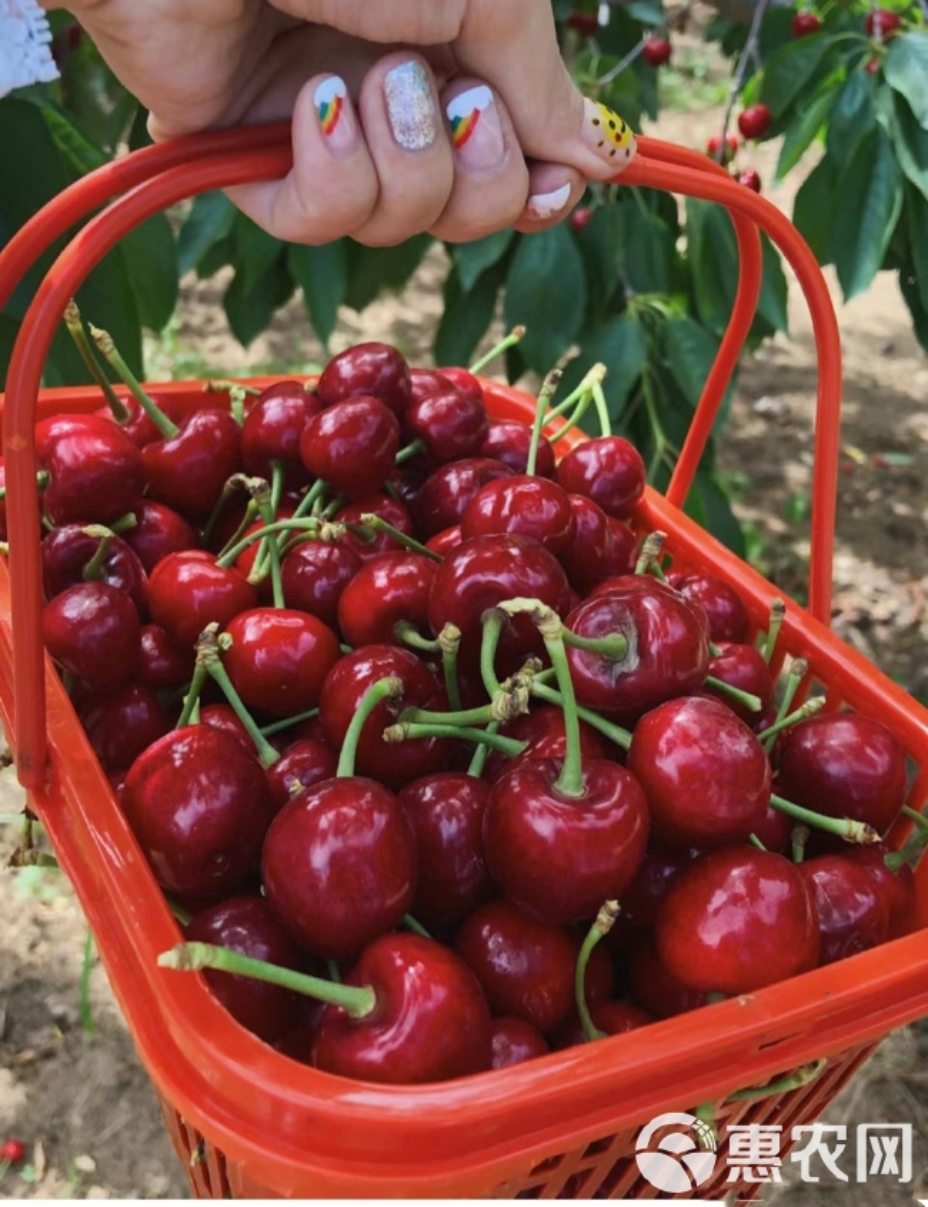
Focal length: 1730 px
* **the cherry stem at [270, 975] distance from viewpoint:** 10.4 in
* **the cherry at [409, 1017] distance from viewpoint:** 10.6 in
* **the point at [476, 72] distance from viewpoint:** 12.1 in
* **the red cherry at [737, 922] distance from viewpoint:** 11.4 in
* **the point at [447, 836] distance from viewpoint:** 12.1 in
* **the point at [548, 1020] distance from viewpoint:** 11.7 in
